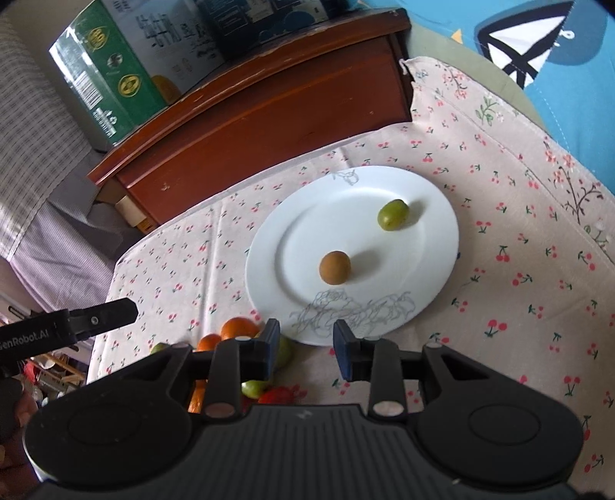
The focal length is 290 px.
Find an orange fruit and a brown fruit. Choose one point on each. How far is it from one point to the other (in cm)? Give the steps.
Orange fruit: pixel (238, 327), depth ~ 23.0 cm
Brown fruit: pixel (334, 268), depth ~ 22.8 cm
Gap across the image ~ 9.3 cm
Depth gap = 23.0 - 22.8 = 0.2 cm
Straight-line distance = sqrt(gap across the image**2 + depth gap**2) = sqrt(9.3**2 + 0.2**2) = 9.3 cm
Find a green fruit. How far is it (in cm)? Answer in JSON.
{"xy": [394, 214], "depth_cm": 23.8}
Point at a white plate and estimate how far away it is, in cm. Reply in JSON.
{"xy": [400, 269], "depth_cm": 22.3}
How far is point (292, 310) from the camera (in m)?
0.237
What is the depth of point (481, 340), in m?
0.164
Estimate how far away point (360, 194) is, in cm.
29.7
